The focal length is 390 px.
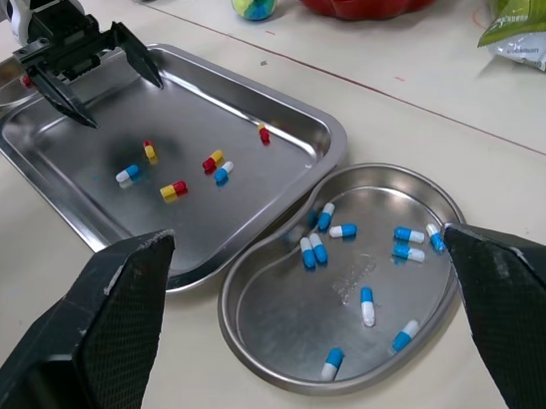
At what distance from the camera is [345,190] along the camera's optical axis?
0.960 ft

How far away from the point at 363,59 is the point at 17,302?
1.269ft

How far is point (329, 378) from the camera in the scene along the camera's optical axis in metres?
0.206

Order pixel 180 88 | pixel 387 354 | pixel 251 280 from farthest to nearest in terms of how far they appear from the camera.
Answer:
pixel 180 88, pixel 251 280, pixel 387 354

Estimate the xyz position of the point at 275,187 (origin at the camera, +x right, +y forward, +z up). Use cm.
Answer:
(0.2, 31.5, 1.4)

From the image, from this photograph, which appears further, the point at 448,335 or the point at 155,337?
the point at 448,335

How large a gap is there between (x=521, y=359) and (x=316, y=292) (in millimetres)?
179

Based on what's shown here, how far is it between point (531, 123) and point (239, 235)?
26.6 centimetres

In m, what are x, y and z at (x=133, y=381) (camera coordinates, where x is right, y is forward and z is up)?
(-0.026, 0.072, -0.033)

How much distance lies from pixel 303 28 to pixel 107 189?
31.0 centimetres

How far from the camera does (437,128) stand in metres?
0.335

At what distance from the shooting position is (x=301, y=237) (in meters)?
0.271

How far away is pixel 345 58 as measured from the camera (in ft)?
1.398

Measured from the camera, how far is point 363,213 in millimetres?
282

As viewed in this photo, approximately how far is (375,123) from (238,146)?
0.408ft

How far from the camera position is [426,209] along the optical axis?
0.886 ft

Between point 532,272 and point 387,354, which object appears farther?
point 387,354

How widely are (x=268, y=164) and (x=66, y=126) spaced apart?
22.5cm

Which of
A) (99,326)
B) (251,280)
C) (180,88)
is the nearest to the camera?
(99,326)

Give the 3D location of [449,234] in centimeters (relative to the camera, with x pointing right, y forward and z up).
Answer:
(4.5, 9.9, -0.8)

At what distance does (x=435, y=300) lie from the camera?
0.230m

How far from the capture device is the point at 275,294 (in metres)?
0.246

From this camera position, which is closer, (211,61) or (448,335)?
(448,335)
